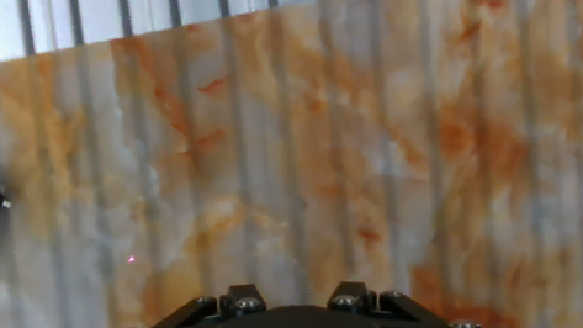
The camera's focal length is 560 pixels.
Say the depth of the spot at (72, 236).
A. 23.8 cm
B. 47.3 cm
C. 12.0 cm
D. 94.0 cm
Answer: B
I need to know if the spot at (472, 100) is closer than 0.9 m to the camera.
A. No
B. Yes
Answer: B
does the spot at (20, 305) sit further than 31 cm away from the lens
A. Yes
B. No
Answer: A
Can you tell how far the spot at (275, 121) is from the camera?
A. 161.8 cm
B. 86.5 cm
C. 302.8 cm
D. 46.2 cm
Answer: D
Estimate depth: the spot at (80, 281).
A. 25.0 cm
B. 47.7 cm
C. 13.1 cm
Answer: B
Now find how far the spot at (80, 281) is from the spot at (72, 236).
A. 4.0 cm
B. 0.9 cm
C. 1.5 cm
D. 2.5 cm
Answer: A
